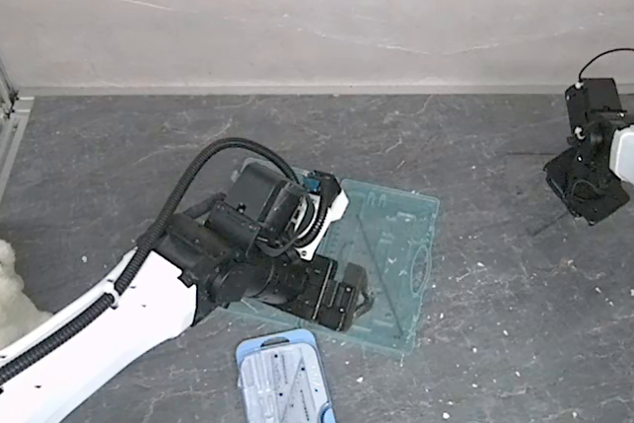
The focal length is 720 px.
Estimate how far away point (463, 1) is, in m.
1.136
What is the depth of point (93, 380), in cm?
50.2
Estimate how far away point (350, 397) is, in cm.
89.9
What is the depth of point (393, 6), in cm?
113.4
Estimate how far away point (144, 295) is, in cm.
55.7
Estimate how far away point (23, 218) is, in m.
1.070
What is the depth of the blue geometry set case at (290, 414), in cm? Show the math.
True size ≈ 11.4 cm
Endpoints: (243, 420), (336, 407)
Apparent size = √((336 − 243)² + (420 − 407)²) = 94 px
Depth = focal length × true size / apparent size = 720 × 11.4 / 94 = 87.3 cm
